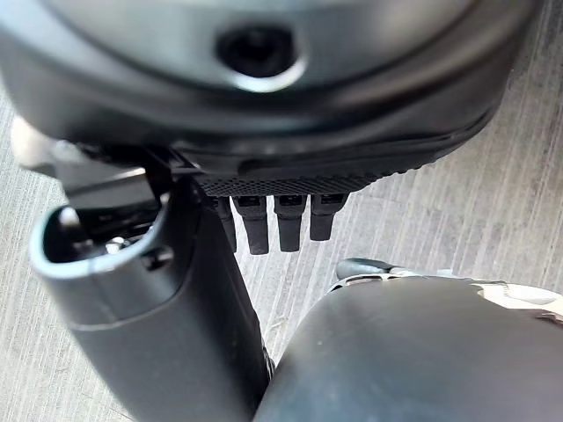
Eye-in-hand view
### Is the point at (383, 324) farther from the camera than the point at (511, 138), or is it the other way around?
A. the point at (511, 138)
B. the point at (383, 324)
A.

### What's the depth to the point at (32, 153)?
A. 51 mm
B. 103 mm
A.

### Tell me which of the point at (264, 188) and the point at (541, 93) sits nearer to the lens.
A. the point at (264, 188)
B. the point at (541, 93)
A.

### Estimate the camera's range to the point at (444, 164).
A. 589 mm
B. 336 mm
A.

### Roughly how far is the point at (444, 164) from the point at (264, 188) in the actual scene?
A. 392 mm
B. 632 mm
B.

